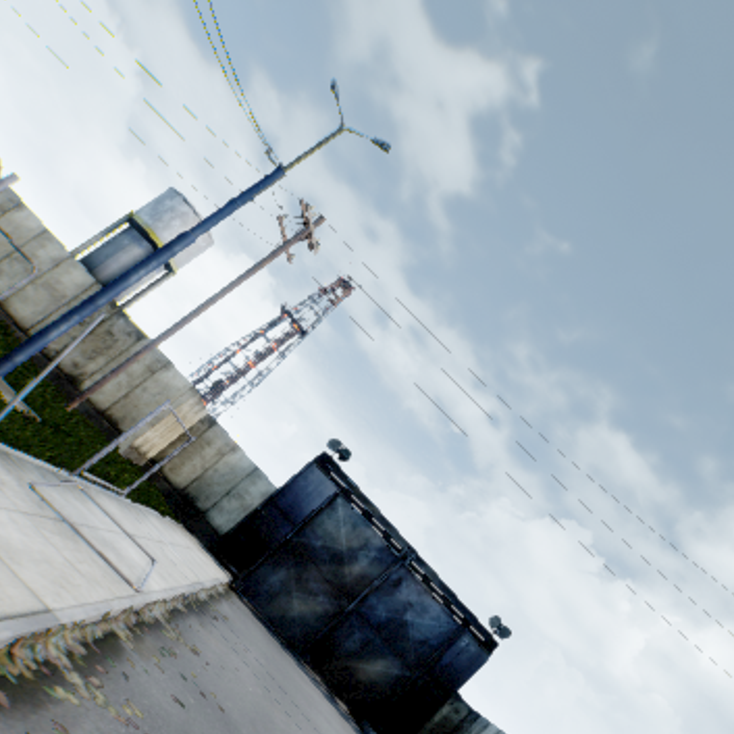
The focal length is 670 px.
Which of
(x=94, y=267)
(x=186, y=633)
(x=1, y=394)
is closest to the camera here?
(x=186, y=633)

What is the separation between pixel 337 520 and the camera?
27.0 metres

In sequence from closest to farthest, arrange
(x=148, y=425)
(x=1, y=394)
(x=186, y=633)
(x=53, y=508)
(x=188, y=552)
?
(x=53, y=508) → (x=186, y=633) → (x=1, y=394) → (x=188, y=552) → (x=148, y=425)

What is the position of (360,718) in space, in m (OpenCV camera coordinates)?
(-0.28, 14.15, 24.80)

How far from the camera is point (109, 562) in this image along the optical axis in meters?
9.12

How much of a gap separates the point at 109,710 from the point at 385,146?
14.7 meters

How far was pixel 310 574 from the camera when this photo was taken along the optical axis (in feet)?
86.3

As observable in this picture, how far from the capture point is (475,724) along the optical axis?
2372 cm

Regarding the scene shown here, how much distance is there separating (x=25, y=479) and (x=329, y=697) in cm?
1701

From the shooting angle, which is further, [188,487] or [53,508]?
[188,487]

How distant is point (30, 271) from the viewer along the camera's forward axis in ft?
82.5

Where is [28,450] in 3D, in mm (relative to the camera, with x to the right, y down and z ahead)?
(-5495, 1497, 11504)

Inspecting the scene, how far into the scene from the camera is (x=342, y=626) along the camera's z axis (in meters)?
25.8

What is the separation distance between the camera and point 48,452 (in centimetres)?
1250

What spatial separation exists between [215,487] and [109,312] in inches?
291

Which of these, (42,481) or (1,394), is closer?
(42,481)

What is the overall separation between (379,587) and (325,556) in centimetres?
258

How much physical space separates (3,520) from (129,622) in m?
2.44

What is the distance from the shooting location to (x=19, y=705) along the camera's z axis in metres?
4.39

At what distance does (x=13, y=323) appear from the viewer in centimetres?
2448

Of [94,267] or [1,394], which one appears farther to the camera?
[94,267]

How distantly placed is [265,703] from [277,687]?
3.04 metres

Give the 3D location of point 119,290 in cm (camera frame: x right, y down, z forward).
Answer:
(-525, -145, 1559)
